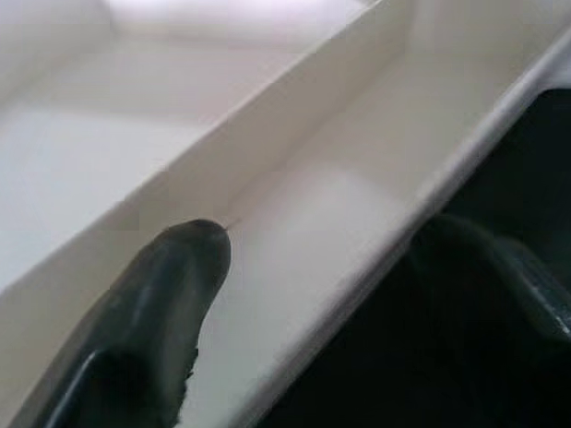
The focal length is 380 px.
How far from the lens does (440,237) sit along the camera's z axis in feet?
0.28

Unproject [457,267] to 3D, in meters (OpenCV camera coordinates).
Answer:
(0.037, 0.012, 0.081)

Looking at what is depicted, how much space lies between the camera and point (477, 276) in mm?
74

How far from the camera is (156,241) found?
0.08 meters

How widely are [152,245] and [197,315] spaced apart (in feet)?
0.06

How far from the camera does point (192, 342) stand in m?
0.07

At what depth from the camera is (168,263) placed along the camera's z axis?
0.07m

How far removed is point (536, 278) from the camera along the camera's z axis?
0.07 m

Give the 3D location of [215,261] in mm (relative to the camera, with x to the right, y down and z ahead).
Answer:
(-16, 11, 88)

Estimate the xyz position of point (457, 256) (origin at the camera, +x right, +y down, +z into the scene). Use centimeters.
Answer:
(3.7, 0.9, 8.1)

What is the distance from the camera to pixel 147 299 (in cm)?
6.2

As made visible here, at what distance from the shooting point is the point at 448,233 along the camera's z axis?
84 millimetres

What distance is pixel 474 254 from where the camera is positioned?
7.4cm
